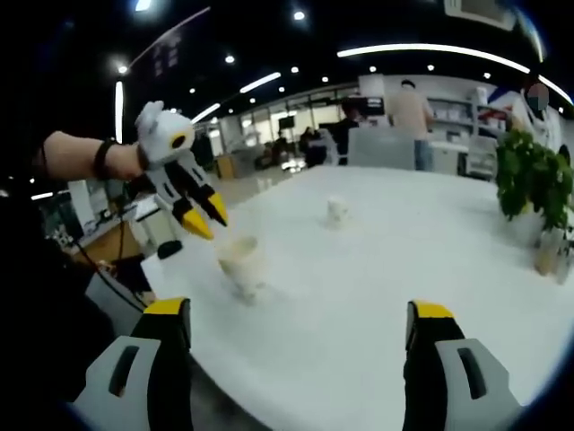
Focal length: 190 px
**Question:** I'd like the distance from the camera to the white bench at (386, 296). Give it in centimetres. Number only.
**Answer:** 27.9

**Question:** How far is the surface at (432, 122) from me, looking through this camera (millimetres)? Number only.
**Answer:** 1681

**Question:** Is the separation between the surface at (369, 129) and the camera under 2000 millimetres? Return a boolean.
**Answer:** True

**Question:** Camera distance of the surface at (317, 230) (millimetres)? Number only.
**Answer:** 518

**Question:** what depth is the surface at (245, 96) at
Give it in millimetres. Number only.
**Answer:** 5078

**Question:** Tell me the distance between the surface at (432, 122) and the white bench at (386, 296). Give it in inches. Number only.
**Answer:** 96.9

